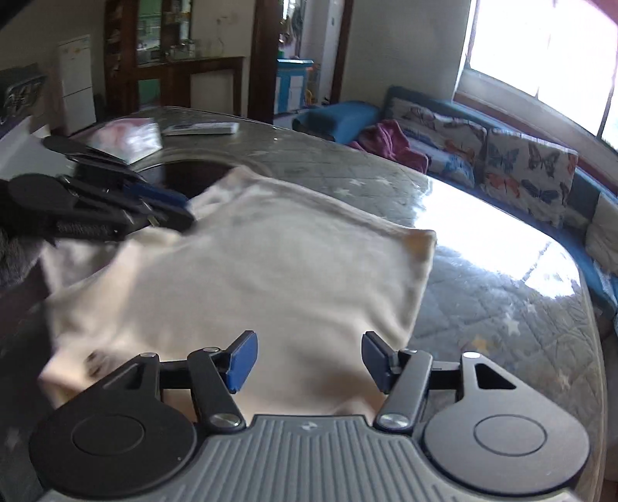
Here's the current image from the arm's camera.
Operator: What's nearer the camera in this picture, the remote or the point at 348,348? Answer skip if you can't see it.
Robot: the point at 348,348
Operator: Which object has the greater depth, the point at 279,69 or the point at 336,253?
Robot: the point at 279,69
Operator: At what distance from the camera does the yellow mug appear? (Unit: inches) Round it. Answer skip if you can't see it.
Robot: skip
